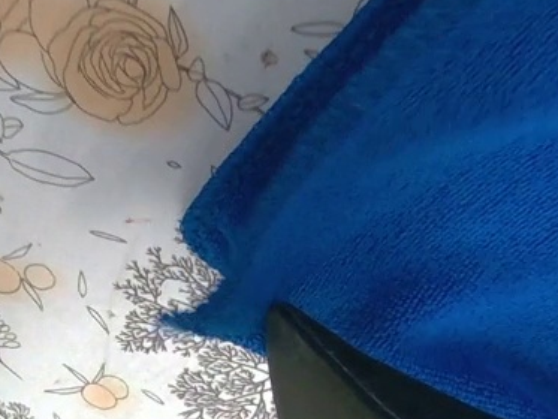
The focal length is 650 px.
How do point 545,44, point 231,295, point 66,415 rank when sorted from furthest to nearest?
point 66,415 → point 231,295 → point 545,44

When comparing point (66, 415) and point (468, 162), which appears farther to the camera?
point (66, 415)

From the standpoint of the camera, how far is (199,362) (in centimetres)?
17.4

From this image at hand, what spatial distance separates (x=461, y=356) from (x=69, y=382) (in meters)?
0.104

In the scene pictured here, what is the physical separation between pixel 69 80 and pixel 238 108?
0.037 metres

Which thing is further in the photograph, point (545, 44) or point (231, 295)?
point (231, 295)

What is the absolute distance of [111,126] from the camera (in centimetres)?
14.0

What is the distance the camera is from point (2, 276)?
0.519 ft

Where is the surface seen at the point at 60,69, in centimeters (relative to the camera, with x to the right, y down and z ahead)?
(-4.7, -3.0, 13.3)

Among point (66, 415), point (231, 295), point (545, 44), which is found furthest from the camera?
point (66, 415)

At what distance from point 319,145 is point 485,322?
2.33 inches

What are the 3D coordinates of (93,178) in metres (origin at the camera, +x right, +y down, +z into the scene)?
(-0.043, -0.007, 0.146)

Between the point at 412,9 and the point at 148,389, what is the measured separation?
0.118 meters

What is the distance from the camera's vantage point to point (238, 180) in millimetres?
144

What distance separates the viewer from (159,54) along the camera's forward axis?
13.3 cm

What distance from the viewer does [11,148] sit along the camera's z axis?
0.141m

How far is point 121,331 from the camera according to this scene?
0.552 ft

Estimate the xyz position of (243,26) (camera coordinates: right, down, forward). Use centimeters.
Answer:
(-0.8, -3.7, 13.1)

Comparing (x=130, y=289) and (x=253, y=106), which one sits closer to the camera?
(x=253, y=106)

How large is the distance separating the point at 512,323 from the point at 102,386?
0.351 feet

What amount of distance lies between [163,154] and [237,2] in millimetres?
37

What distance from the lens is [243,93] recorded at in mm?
138

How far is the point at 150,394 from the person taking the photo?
179 mm
